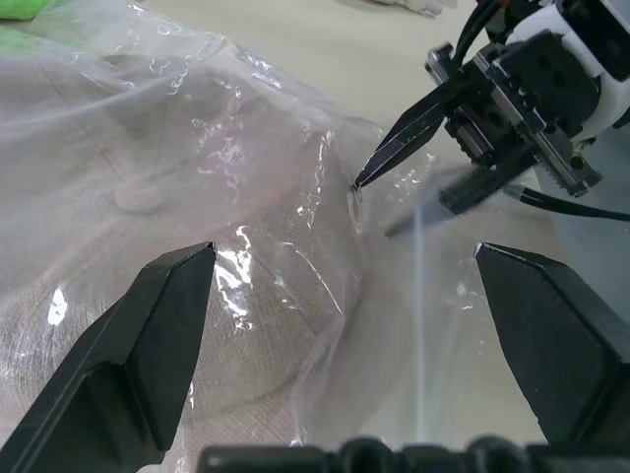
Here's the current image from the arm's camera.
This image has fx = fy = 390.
Along the viewing direction, how far away is the spot at (226, 236) in inches?
6.7 inches
Please report the distance between the lens and the spot at (517, 58). (in inches)
5.8 inches
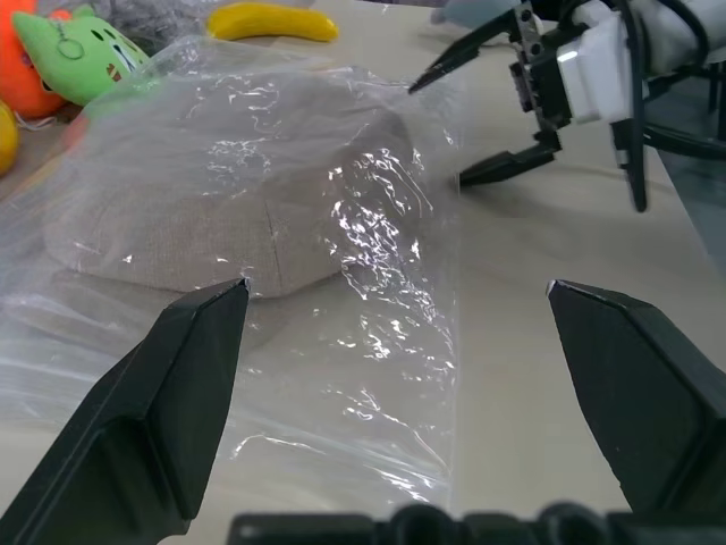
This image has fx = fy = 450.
Along the viewing direction, how far away is the spot at (170, 384) in inches?
2.5 inches
Please report the distance between the lens and the spot at (307, 21). (in inches)
17.5 inches
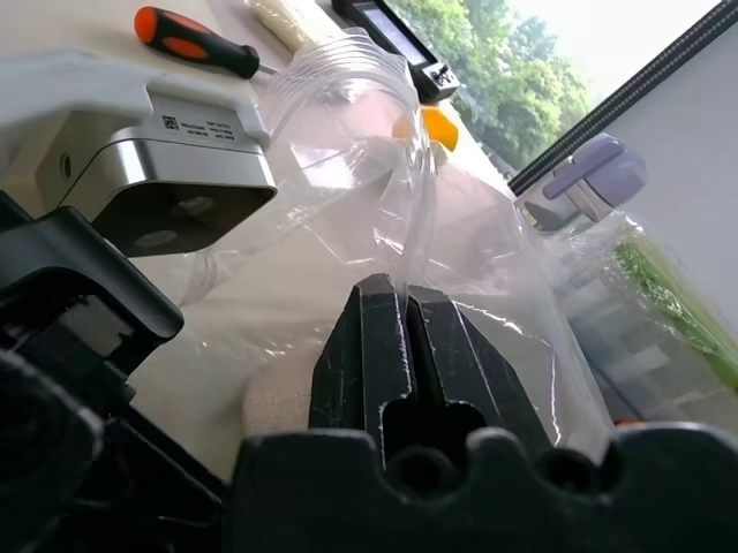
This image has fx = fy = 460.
Along the viewing direction, how far away is the spot at (49, 177) in inches?
4.0 inches
Please report the distance between the lens and the spot at (391, 345). (in inches)
2.7 inches
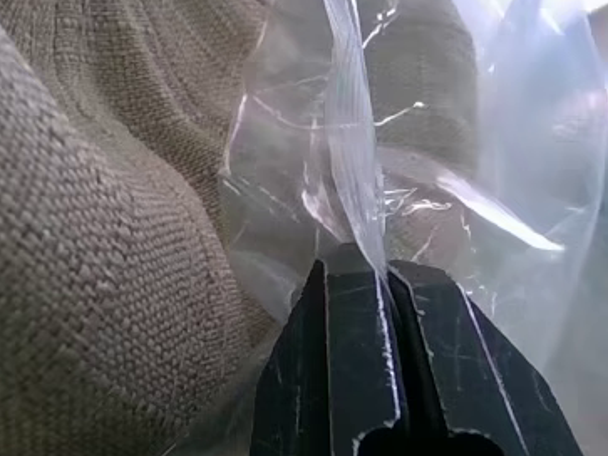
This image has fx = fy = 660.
Along the viewing direction, how far away is the spot at (258, 248) in inches?
4.6 inches
Please report the distance between the lens and the spot at (342, 346). (in inches)
2.7 inches
